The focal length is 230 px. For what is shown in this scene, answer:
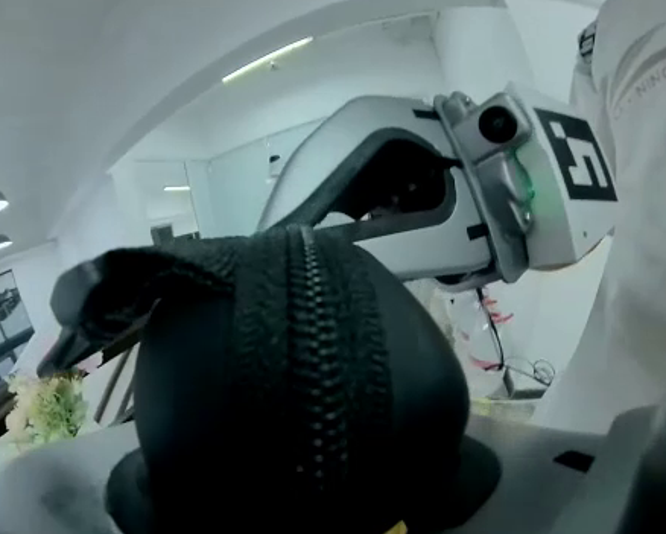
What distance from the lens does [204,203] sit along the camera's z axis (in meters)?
3.332

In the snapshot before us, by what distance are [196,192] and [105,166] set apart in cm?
154.1

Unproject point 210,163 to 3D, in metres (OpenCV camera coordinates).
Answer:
(-1.939, -1.733, 3.267)

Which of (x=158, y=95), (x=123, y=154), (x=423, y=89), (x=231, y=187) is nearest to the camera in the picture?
(x=158, y=95)

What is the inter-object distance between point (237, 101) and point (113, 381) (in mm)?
3668

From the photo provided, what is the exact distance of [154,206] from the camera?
263.4cm

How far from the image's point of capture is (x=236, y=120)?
2889 millimetres

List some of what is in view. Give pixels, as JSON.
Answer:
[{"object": "case", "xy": [297, 400]}]

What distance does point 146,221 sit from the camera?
7.595 feet

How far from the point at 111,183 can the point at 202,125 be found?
1745mm

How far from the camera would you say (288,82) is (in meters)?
2.550

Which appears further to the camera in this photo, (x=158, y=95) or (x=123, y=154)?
(x=123, y=154)

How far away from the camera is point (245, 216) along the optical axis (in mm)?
3433

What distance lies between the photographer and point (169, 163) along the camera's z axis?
2.763m

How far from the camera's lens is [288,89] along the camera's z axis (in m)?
2.586

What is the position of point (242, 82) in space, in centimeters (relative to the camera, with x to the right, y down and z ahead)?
(-117.8, -263.9, 262.9)

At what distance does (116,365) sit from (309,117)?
3.346 m

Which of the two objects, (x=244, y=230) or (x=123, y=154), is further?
(x=244, y=230)
